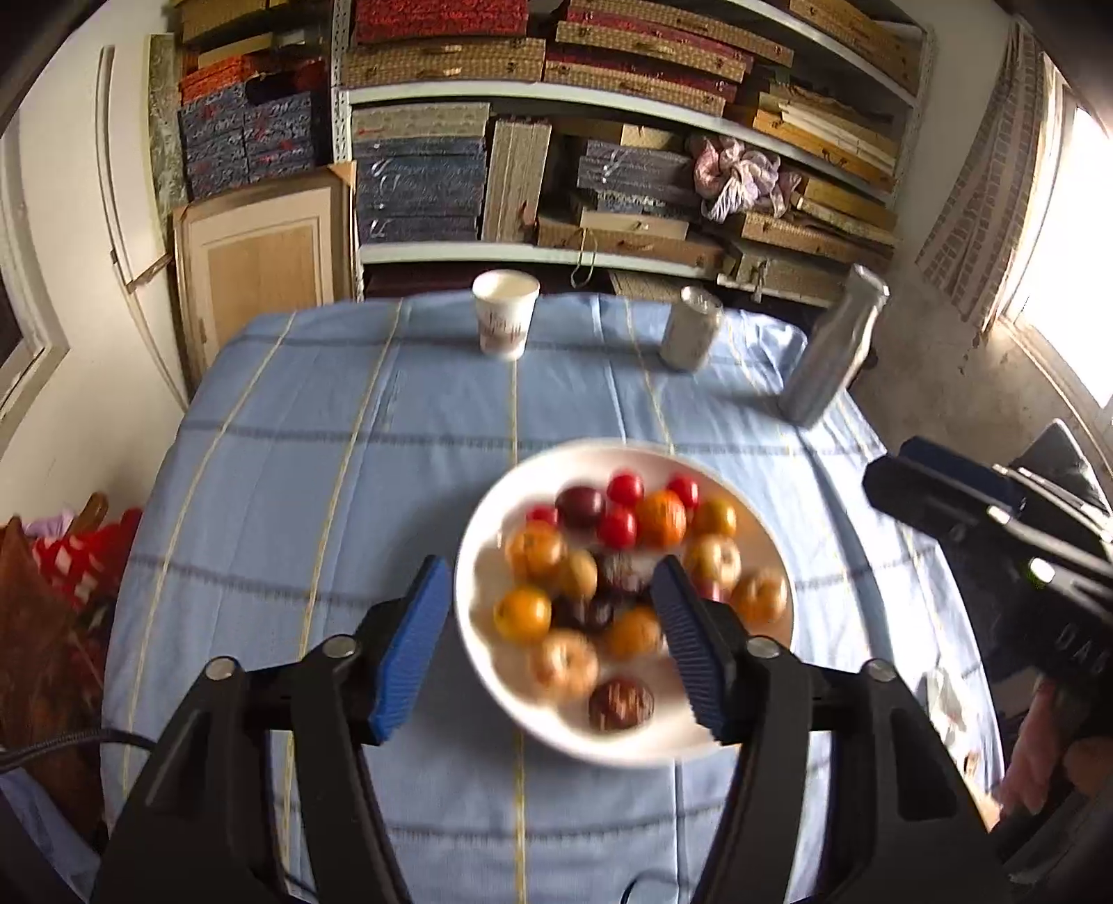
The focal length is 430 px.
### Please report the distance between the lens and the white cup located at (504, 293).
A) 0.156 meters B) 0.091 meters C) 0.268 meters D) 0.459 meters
D) 0.459 meters

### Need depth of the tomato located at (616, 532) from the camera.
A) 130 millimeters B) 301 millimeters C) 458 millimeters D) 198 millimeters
B) 301 millimeters

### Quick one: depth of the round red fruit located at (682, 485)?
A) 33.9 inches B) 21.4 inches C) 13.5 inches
C) 13.5 inches

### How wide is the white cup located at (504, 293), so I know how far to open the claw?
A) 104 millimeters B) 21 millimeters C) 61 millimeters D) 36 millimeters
C) 61 millimeters

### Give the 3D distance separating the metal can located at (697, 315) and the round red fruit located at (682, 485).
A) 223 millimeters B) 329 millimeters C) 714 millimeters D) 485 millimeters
A) 223 millimeters

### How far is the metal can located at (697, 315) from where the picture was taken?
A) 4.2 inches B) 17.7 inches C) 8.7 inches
B) 17.7 inches

